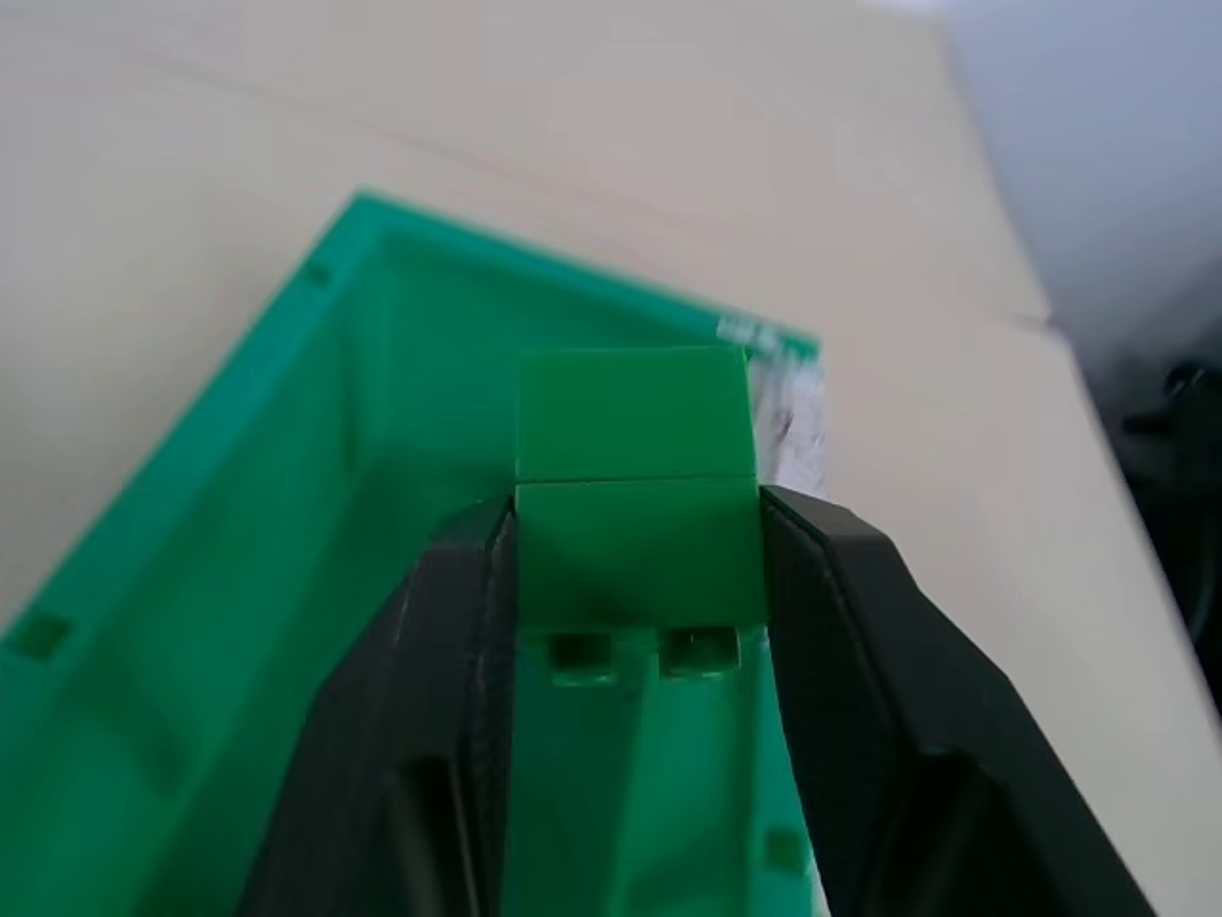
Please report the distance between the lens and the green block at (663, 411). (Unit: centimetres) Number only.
9.8
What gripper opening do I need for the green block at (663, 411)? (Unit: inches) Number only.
0.7
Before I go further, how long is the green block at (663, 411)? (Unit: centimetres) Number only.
3.0
